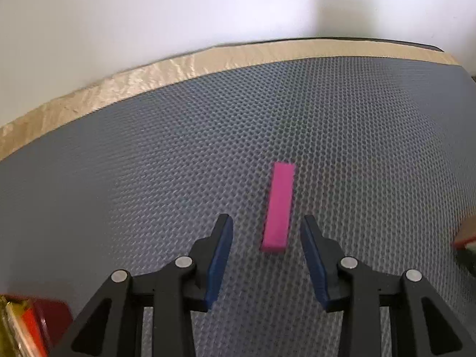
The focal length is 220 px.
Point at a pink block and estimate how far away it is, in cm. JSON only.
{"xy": [274, 241], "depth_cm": 13.8}
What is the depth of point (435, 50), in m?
0.324
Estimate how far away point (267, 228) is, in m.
0.143
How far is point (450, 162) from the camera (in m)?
0.192
